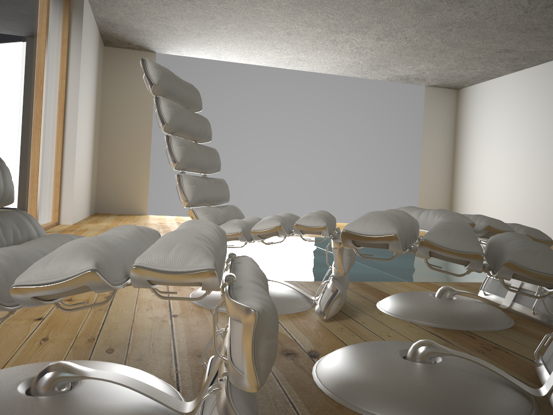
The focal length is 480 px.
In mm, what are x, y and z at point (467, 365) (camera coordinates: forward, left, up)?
(1215, -485, -436)

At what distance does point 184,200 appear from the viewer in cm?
185

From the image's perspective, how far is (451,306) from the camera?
6.22ft

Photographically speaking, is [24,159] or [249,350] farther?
[24,159]

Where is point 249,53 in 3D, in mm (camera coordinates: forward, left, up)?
(6957, 396, 2032)

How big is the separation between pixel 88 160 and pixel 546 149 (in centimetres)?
606

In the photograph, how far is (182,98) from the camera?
216 centimetres

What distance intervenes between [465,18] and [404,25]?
66 cm

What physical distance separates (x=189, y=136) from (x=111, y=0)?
151 inches

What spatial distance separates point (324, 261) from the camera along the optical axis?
3328 mm

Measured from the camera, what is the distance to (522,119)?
6974 millimetres

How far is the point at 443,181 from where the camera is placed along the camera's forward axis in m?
8.48

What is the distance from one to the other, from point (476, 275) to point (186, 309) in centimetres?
208

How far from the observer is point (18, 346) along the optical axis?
133 centimetres

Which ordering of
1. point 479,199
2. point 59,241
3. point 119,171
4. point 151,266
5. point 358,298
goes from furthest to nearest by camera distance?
point 479,199
point 119,171
point 358,298
point 59,241
point 151,266

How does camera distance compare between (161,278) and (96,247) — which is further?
(96,247)

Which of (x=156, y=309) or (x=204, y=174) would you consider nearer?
(x=156, y=309)

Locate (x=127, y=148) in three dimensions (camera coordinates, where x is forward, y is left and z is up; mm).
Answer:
(7127, 2215, 659)

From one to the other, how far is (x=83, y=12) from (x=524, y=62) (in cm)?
572

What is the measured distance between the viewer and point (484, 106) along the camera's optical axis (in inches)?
308

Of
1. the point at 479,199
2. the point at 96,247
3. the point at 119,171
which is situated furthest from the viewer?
the point at 479,199

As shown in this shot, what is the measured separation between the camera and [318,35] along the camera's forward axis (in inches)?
236

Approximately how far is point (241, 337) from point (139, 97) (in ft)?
22.8
